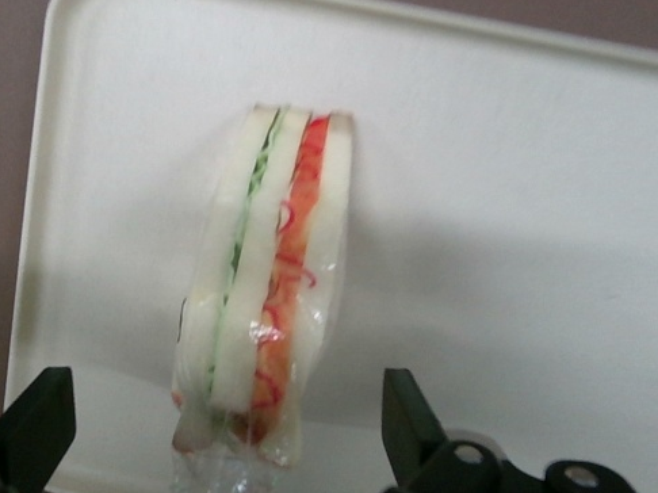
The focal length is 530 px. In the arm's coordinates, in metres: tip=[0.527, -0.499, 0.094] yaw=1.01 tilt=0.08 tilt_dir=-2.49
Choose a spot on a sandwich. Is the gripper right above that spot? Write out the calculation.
Sandwich: at (267, 281)
Where the gripper would land: (237, 359)
Gap right in the picture ~ 0.010 m
Gap up in the picture ~ 0.024 m
Picture right, in the arm's axes = (cos(yaw), sin(yaw)) = (cos(1.01), sin(1.01)) = (0.532, 0.847)
Picture up, in the arm's axes = (-sin(yaw), cos(yaw)) = (-0.847, 0.532)
Move = gap right * picture right + gap up * picture up = 0.010 * (0.532, 0.847) + 0.024 * (-0.847, 0.532) = (-0.015, 0.021) m
New position = tip + move = (0.527, -0.499) + (-0.015, 0.021) = (0.512, -0.478) m
Length of the move = sqrt((-0.015)**2 + 0.021**2) = 0.026 m
Lined up (within 0.02 m)? 0.026 >= 0.02, so no
